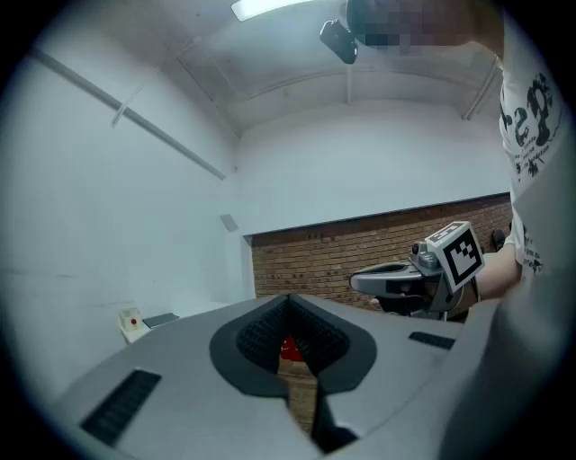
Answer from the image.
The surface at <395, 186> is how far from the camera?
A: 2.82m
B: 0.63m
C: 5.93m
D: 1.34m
D
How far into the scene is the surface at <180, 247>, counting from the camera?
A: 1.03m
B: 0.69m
A
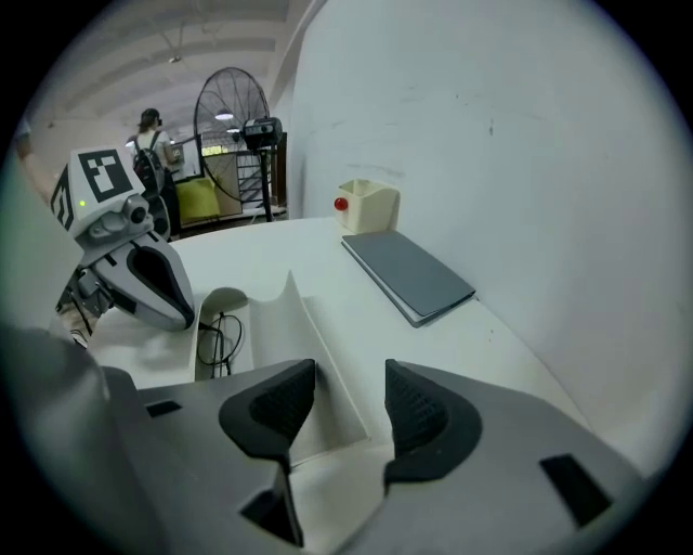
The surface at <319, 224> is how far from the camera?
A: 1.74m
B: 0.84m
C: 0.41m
C
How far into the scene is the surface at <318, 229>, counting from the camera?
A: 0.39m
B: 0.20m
A
